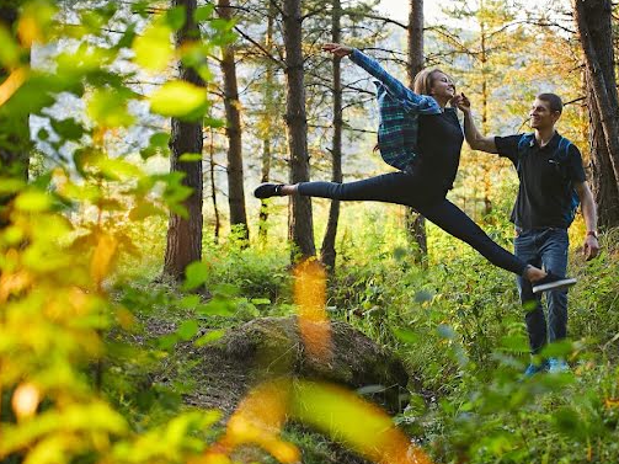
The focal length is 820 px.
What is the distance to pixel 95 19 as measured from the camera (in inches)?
81.9

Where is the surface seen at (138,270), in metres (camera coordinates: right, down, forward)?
(-2.15, 0.48, 10.59)

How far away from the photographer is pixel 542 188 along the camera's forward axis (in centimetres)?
604

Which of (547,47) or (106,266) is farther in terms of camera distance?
(547,47)

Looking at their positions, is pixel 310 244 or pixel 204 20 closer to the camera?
pixel 204 20

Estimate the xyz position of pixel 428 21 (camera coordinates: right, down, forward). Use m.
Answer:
(3.35, -5.89, 22.75)

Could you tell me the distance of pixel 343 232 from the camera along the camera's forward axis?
659 inches

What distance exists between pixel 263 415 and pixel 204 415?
2876 mm

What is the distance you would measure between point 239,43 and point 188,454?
17384mm

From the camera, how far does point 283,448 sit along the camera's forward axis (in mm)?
2104

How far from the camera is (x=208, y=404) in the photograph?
16.4 feet

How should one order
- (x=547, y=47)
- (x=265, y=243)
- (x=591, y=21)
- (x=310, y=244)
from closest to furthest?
1. (x=591, y=21)
2. (x=310, y=244)
3. (x=265, y=243)
4. (x=547, y=47)

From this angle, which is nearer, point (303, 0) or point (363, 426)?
point (363, 426)

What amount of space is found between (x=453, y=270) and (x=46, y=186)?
7110 mm

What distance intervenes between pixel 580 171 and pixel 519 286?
100 cm

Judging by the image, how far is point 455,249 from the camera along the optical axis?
44.9ft

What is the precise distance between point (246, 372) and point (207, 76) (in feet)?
12.9

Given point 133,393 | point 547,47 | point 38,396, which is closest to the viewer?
point 38,396

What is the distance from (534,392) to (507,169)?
27.4 metres

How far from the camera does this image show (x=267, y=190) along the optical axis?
22.5ft

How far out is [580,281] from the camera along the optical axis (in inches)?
320

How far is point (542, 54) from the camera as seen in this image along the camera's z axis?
25.8 metres

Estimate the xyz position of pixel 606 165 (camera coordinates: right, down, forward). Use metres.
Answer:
(3.98, -0.90, 10.69)
